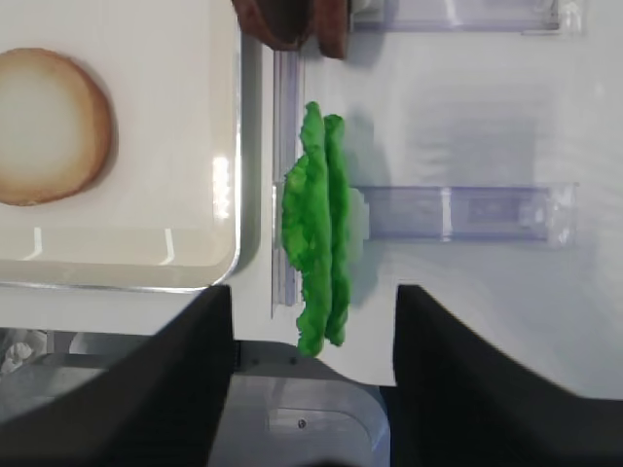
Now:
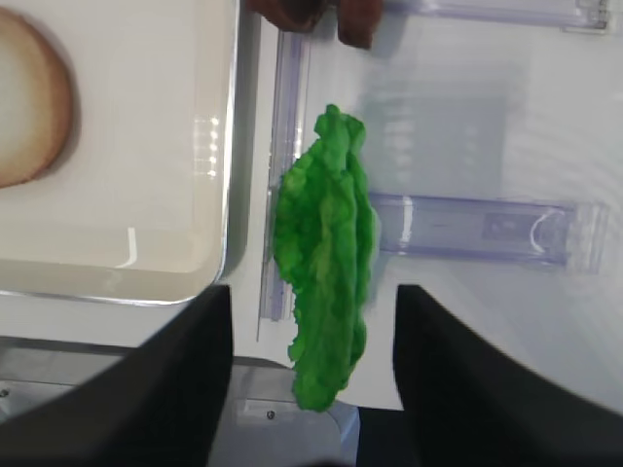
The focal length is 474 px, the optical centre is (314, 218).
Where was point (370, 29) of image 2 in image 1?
[340, 39]
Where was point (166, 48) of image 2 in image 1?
[186, 75]
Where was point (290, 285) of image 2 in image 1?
[299, 272]
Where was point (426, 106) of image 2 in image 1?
[408, 108]
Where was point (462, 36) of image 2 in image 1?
[434, 46]
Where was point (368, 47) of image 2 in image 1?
[343, 56]
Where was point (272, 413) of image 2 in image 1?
[302, 422]
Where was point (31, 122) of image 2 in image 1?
[78, 142]
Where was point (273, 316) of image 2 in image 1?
[286, 302]
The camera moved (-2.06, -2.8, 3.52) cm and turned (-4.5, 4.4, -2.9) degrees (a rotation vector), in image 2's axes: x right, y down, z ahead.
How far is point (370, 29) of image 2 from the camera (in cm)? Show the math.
Same point in image 1: (340, 39)
Lens distortion: small
Corrected for the turn = (340, 39) rotated by (4.5, -4.4, 2.9) degrees = (314, -4)
Shift in x = 314 - 370 = -56 px
Pixels from centre = 314 - 314 = 0 px
Depth = (focal length * move right - pixels from centre * move ahead) / shift = (474 * (-2.06) - 0 * 3.52) / (-56) = (-976.44 - 0) / (-56) = -976.44 / (-56) = 17.4 cm
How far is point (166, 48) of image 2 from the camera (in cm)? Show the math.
Same point in image 1: (186, 75)
Lens distortion: small
Corrected for the turn = (186, 75) rotated by (4.5, -4.4, 2.9) degrees = (151, 22)
Shift in y = 22 - 48 = -26 px
Pixels from centre = 22 - 218 = -196 px
Depth = (focal length * move down - pixels from centre * move ahead) / shift = (474 * (-2.8) - (-196) * 3.52) / (-26) = (-1327.2 - (-689.92)) / (-26) = -637.28 / (-26) = 24.5 cm
